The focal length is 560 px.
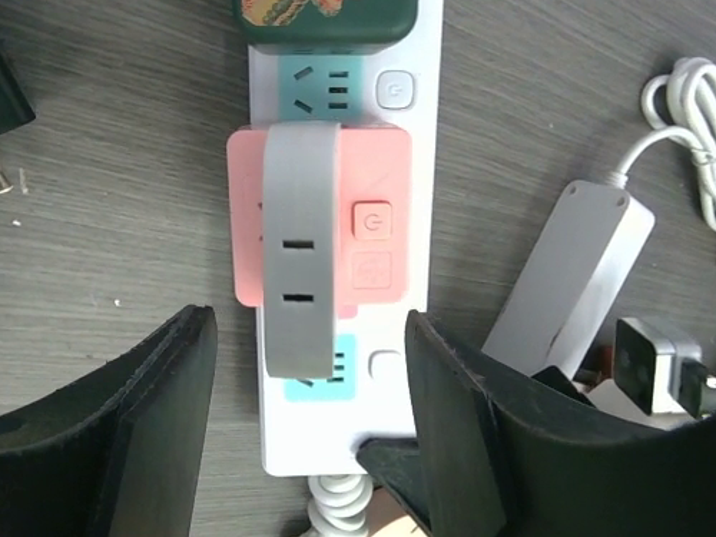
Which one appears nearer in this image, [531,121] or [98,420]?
[98,420]

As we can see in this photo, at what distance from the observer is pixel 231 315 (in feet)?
0.942

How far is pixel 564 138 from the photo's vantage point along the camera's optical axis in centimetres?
36.2

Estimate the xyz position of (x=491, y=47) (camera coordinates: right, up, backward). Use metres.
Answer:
(0.074, 0.123, -0.312)

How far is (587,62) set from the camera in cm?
35.2

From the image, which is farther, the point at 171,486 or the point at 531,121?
the point at 531,121

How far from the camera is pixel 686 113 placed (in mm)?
373

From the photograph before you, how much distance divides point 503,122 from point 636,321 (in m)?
0.133

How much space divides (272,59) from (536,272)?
0.237m

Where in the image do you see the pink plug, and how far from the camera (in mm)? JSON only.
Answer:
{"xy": [364, 224], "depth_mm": 184}

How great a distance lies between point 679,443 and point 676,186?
0.455m

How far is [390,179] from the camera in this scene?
18.2cm

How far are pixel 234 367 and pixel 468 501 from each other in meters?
0.225

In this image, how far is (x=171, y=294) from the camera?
0.267 m

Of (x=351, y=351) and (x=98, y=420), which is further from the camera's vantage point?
(x=351, y=351)

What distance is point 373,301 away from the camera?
0.635ft

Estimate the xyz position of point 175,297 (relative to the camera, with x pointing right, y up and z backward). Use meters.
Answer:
(-0.089, -0.014, -0.269)

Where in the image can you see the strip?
(421, 159)

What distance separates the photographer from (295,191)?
152 mm
